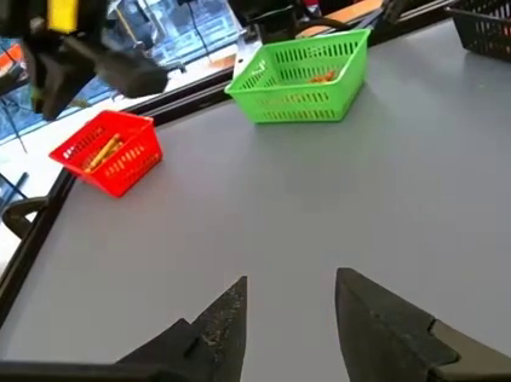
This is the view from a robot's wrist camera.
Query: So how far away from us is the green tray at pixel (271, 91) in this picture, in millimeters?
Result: 453
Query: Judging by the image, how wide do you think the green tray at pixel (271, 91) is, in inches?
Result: 6.4
